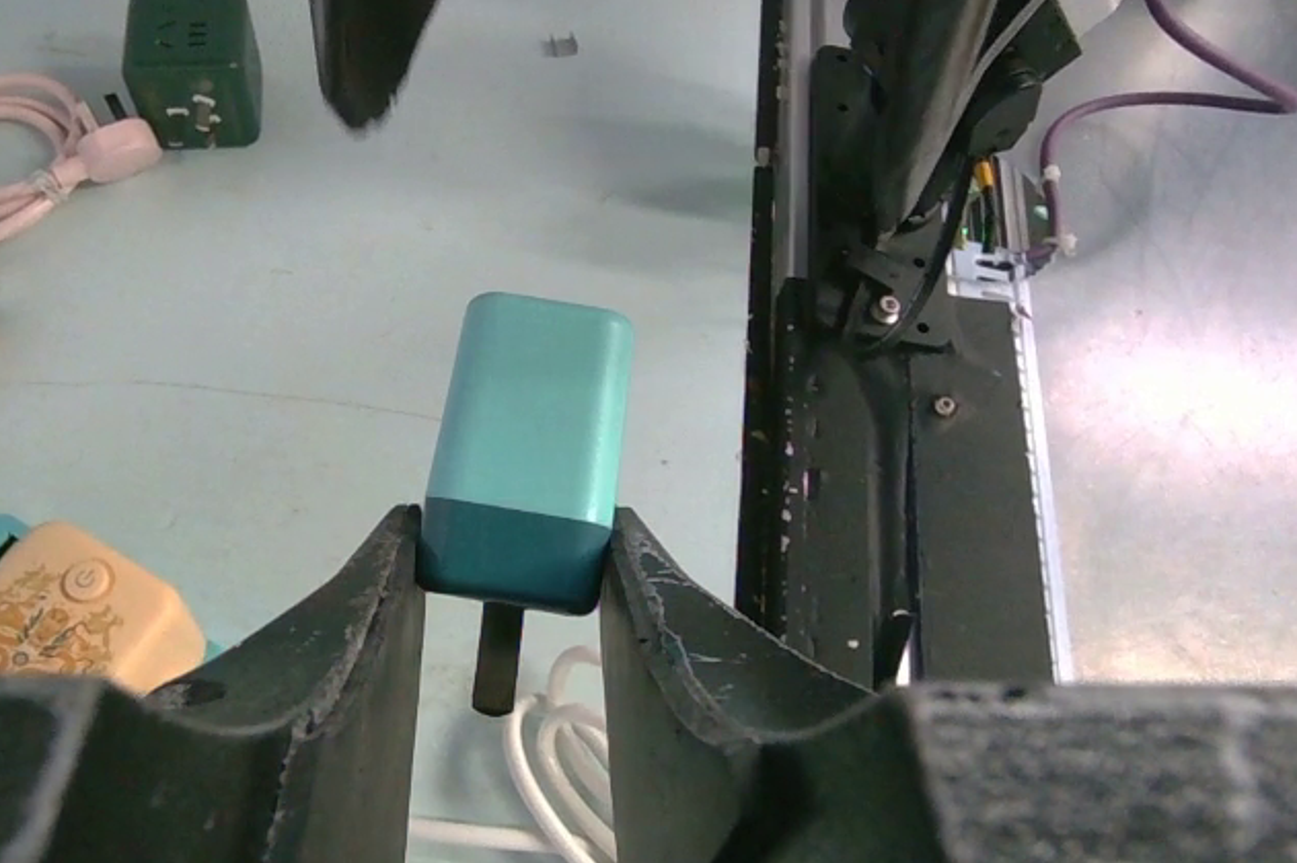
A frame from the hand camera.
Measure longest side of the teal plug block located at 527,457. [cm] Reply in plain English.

The span of the teal plug block located at 527,457 along its longest direction is 4.4cm.

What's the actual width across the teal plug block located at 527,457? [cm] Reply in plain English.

The real-world width of the teal plug block located at 527,457 is close to 2.5cm.

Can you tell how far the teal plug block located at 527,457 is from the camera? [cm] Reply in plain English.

The camera is separated from the teal plug block located at 527,457 by 12.3cm.

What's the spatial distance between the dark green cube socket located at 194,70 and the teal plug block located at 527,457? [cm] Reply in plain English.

The Euclidean distance from the dark green cube socket located at 194,70 to the teal plug block located at 527,457 measures 37.2cm.

